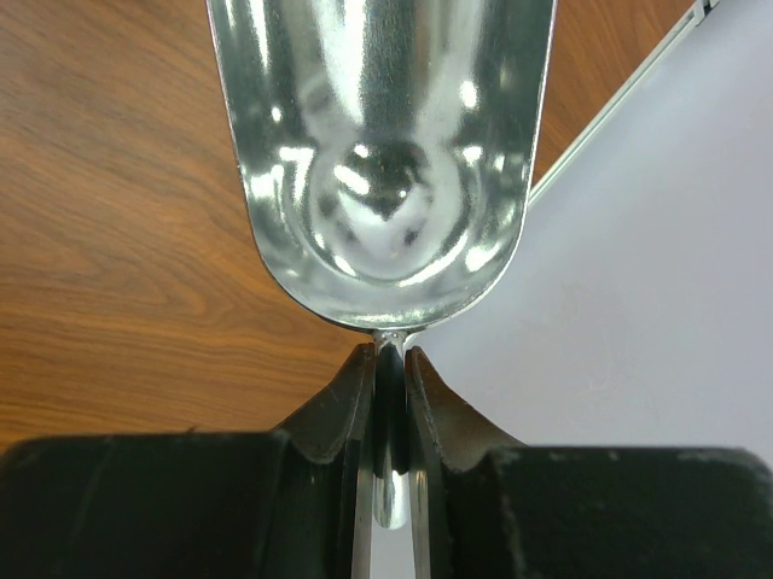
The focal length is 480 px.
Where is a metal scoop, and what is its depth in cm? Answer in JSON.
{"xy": [384, 115], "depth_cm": 8.9}
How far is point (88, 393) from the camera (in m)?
0.354
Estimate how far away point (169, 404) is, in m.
0.397
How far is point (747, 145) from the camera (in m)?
0.409
